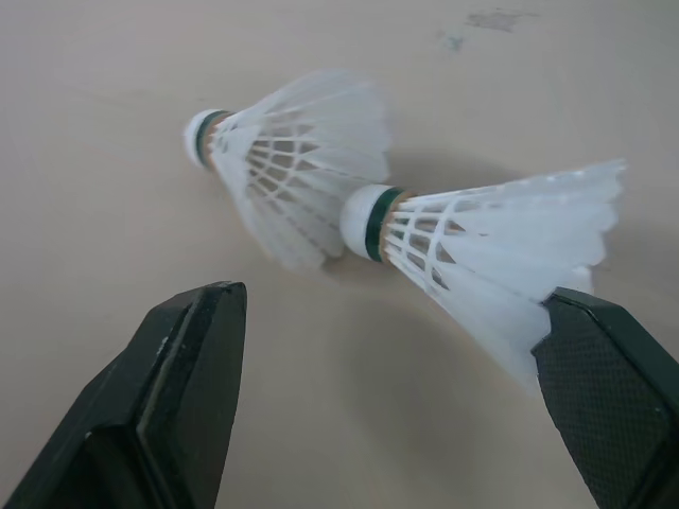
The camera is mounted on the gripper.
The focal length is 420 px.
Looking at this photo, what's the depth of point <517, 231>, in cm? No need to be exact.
Approximately 9 cm.

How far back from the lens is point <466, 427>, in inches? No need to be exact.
That's 4 in.

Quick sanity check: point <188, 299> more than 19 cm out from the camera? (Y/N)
N

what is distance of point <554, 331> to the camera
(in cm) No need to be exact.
About 8 cm from the camera.

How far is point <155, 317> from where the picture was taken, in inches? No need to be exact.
Looks like 3 in.

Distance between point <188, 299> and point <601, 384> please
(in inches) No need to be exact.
They're about 3 in apart.

